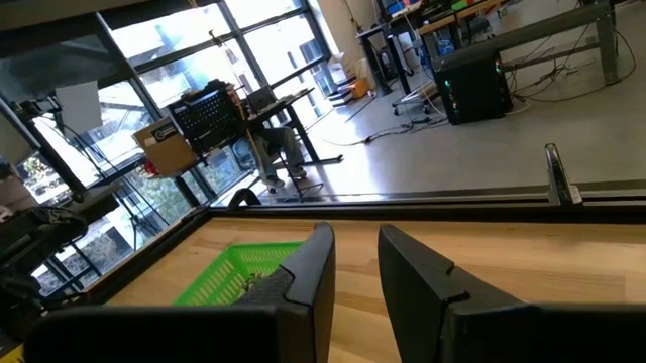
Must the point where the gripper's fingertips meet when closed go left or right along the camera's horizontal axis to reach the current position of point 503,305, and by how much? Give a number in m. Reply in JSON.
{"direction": "right", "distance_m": 0.020}

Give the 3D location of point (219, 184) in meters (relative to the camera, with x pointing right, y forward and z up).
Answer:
(-1.219, 3.644, -0.028)

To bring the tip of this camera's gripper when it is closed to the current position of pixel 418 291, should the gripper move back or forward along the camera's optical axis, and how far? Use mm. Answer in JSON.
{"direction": "back", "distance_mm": 38}

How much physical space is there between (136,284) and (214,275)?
1.038 feet

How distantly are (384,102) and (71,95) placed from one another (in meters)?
3.41

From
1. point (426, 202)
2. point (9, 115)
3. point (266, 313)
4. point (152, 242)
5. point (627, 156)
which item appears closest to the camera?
point (266, 313)

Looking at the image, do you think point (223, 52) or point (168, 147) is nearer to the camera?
point (168, 147)

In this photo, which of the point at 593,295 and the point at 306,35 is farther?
the point at 306,35

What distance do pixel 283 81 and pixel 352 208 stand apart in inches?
173.01

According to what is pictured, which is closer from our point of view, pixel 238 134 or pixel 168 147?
pixel 168 147

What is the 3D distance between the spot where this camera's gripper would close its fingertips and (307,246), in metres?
0.03

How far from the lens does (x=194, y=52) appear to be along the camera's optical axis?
3877 millimetres

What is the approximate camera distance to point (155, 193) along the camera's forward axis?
3.27 m

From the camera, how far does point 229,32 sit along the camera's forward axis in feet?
13.81

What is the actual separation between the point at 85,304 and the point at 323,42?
5039 mm

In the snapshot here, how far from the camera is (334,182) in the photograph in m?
2.95

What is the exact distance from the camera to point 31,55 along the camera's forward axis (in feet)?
9.63

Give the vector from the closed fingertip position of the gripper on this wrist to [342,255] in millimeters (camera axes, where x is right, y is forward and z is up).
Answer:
(7, 310, -76)

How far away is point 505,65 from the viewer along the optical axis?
8.583 feet

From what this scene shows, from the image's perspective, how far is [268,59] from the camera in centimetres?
451.4

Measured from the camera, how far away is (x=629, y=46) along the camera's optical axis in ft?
8.81

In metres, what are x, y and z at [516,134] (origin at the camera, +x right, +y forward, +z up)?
(1.312, 2.286, 0.329)

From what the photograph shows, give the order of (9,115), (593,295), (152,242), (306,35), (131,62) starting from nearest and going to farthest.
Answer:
1. (593,295)
2. (152,242)
3. (9,115)
4. (131,62)
5. (306,35)

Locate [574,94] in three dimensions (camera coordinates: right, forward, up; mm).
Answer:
(1806, 2388, 642)

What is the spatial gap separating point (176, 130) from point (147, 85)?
1656 millimetres

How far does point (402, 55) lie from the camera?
4.25 metres

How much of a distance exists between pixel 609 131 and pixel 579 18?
897 millimetres
